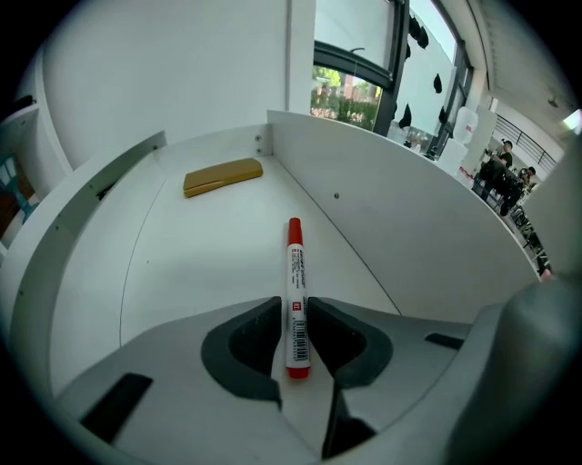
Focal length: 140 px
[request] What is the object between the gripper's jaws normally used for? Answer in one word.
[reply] Writing
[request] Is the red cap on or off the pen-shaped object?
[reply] The cap is on
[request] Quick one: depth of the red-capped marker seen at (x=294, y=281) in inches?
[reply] 4.6 in
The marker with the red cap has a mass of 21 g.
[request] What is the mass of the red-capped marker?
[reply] 21 g
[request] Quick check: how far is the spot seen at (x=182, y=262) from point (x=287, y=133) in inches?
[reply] 9.9 in
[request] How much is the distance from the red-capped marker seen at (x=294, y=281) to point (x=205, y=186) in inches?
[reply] 8.2 in
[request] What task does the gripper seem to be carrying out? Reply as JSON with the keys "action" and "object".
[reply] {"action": "grasp", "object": "marker"}
